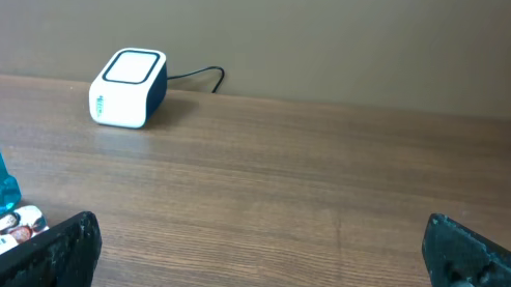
**Question:** In 3D, how far are the fingertips from the small packet seen at (20, 226)?
**Answer:** My estimate: 301mm.

